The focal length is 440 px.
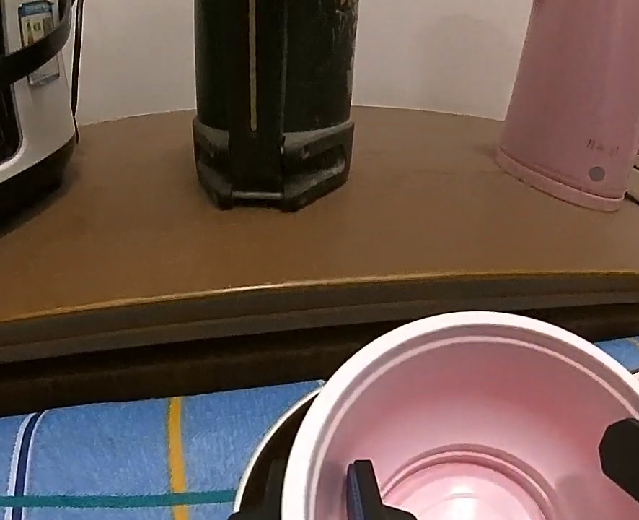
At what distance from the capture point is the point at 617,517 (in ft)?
0.319

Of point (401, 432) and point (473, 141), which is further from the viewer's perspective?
point (473, 141)

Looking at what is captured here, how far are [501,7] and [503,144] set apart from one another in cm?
29.1

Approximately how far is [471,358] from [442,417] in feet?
0.072

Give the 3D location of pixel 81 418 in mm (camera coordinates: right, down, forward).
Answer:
(-119, 72, 185)

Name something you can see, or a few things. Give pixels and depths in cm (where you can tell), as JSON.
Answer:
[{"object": "metal bowl", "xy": [262, 462]}, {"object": "blue checked towel", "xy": [24, 498], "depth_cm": 14.3}, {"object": "tall black thermos", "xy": [276, 29], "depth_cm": 21.6}, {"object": "pink kettle", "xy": [586, 79], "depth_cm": 31.5}, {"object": "pink bowl", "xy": [478, 477], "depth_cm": 13.1}]

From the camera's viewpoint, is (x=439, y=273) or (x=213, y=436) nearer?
(x=213, y=436)

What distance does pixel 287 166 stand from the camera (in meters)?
0.268

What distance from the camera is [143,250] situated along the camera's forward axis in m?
0.234

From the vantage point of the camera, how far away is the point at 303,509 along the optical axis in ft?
0.266

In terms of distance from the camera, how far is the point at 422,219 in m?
0.285

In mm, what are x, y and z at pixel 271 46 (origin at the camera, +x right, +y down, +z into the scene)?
(-25, -118, 221)

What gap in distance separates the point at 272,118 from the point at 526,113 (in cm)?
25.4

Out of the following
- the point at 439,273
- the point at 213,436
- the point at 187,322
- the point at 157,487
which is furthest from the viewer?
the point at 439,273

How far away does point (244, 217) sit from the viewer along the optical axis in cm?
27.1

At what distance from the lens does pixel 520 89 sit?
1.222ft

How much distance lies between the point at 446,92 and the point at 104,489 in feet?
2.026

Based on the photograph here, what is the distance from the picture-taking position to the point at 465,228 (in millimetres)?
283
